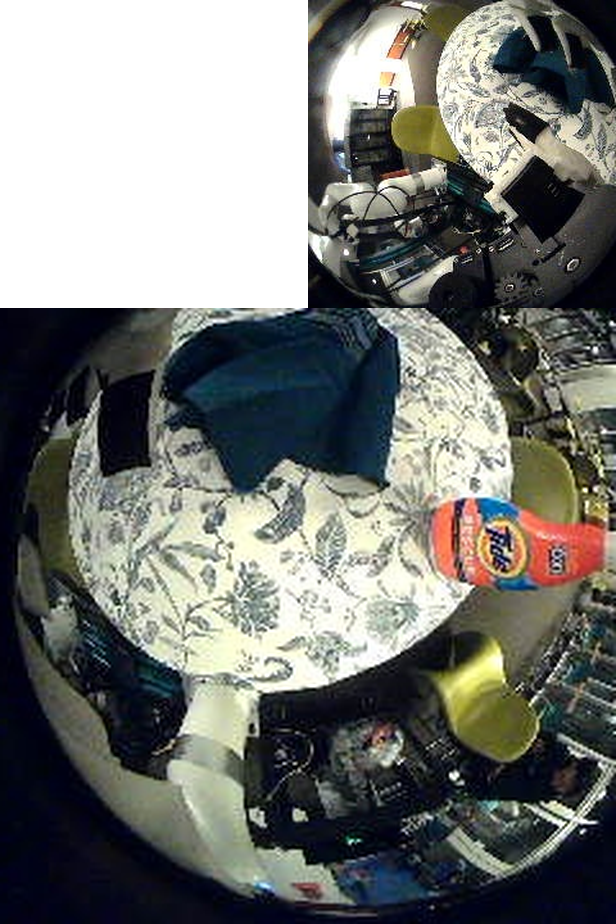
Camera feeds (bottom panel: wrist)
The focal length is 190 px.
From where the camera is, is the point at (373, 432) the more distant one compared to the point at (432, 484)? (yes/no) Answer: no
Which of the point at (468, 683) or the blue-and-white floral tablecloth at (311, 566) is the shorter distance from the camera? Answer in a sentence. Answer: That would be the blue-and-white floral tablecloth at (311, 566).
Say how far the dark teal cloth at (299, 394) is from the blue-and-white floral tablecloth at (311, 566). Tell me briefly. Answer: 7.5 in
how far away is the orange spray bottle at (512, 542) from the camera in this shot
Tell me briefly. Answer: Somewhere near 4.1 in.
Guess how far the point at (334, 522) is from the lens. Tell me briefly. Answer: Approximately 8.3 in.
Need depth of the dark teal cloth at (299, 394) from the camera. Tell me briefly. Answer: Roughly 4.4 in from the viewpoint.
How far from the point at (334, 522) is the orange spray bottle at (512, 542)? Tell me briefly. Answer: Estimated: 7.8 in.
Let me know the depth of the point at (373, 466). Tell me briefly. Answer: About 5.7 in.
